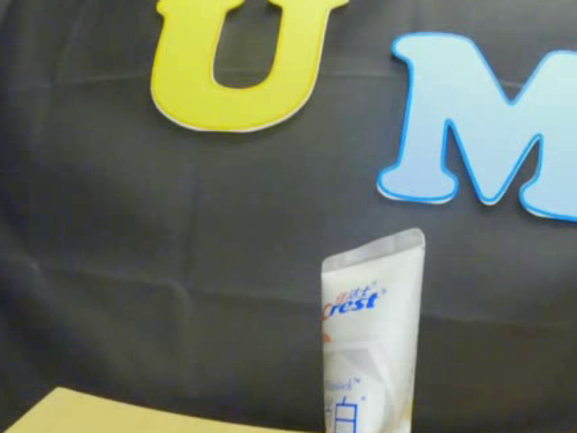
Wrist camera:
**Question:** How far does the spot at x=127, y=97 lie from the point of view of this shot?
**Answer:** about 30.8 inches

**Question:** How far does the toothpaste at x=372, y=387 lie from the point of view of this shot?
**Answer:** about 3.9 inches

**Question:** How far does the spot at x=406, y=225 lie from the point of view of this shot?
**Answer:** about 27.7 inches

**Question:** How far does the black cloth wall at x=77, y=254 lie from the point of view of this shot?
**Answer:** about 30.7 inches

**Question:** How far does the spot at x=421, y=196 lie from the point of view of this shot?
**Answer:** about 27.2 inches

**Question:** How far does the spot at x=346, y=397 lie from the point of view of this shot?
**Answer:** about 3.9 inches

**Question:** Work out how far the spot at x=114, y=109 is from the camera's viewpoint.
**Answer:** about 30.9 inches

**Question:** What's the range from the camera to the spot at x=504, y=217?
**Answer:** about 25.7 inches

